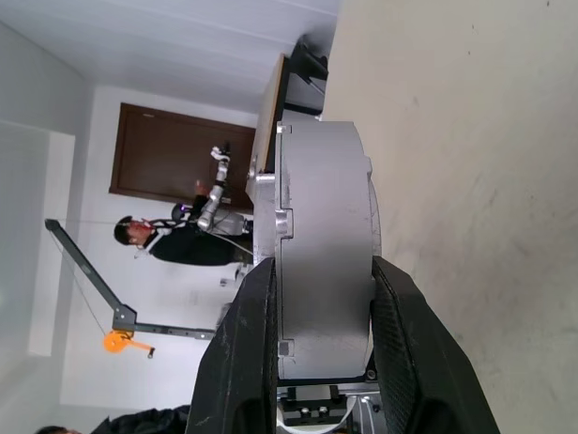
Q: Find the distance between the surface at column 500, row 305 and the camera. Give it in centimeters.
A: 20.8 centimeters
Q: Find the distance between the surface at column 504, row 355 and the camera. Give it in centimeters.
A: 20.1 centimeters
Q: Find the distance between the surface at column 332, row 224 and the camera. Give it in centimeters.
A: 9.1 centimeters
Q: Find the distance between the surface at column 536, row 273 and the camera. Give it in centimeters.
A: 18.9 centimeters
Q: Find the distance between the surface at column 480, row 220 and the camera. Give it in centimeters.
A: 23.4 centimeters
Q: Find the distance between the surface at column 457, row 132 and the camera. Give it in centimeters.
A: 27.1 centimeters
